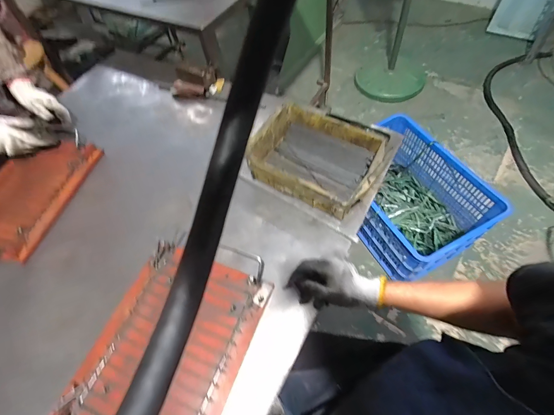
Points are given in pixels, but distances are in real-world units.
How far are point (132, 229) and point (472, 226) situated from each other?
1.201m

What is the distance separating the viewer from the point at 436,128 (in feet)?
5.115

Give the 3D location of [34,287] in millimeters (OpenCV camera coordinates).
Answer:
(-460, 151, 542)

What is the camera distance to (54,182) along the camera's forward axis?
686mm

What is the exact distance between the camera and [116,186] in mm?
649

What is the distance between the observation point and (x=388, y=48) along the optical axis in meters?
1.822

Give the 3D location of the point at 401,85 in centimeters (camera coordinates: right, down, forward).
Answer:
(73.7, -72.0, 167.6)

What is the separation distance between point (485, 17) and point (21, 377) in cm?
283.0

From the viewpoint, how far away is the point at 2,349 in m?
0.483

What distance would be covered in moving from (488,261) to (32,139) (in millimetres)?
1537

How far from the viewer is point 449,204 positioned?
118.9 centimetres

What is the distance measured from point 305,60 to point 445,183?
117.8 centimetres

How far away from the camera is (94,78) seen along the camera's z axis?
863mm

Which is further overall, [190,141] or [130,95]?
[130,95]

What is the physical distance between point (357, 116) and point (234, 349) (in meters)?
1.551

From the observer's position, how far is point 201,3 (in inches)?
32.15

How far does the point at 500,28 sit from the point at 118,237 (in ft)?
8.820

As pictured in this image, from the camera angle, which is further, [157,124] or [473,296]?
[157,124]

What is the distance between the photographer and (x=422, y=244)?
3.758 feet

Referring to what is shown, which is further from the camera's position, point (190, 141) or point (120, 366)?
point (190, 141)

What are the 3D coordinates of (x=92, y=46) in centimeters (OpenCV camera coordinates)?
(-132.5, -115.4, 204.3)

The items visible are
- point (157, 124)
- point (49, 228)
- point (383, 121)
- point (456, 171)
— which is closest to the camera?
point (49, 228)

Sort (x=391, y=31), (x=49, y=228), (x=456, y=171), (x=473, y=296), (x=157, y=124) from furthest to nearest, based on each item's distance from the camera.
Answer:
1. (x=391, y=31)
2. (x=456, y=171)
3. (x=157, y=124)
4. (x=49, y=228)
5. (x=473, y=296)
